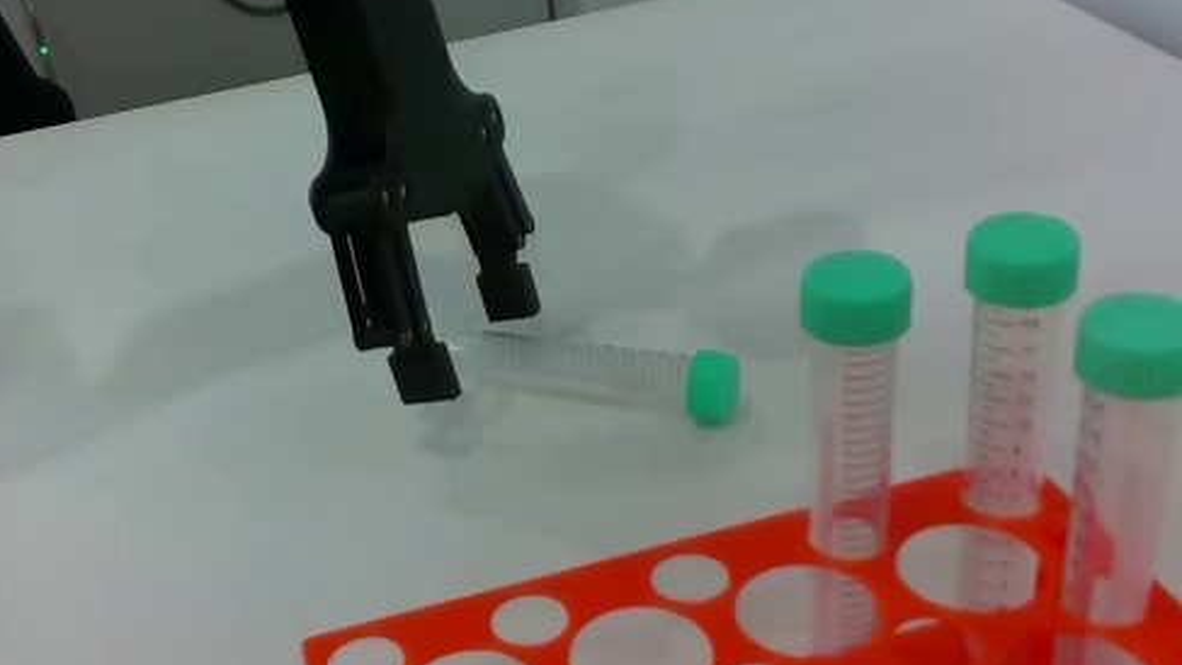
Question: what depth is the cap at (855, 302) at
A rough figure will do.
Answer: ~12 inches

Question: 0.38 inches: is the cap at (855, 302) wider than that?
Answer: yes

